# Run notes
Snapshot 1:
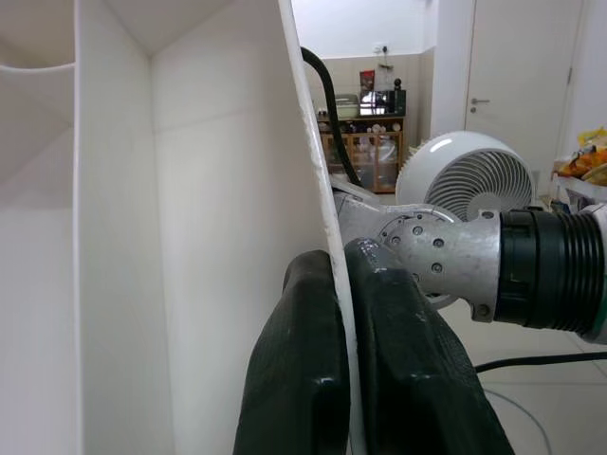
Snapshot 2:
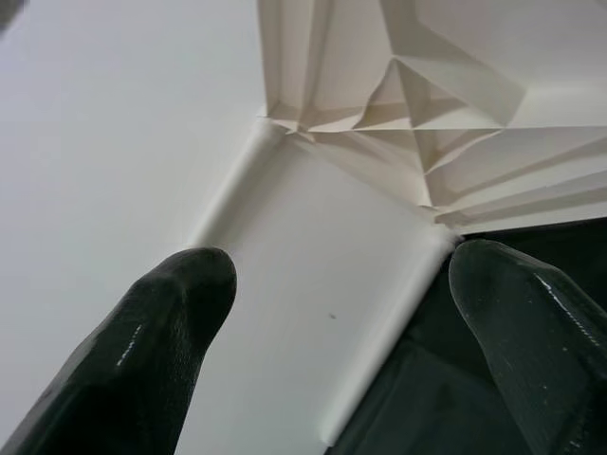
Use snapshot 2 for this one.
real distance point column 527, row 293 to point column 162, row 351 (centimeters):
6.7
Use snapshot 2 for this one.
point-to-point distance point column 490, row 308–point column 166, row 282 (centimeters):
7.0
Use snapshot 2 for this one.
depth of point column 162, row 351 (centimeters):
6.4
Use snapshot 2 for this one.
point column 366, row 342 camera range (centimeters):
68.0
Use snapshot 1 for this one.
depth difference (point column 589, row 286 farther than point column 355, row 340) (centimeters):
10.0
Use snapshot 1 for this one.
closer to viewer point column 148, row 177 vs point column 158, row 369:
point column 158, row 369
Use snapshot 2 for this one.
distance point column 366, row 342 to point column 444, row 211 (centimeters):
26.4
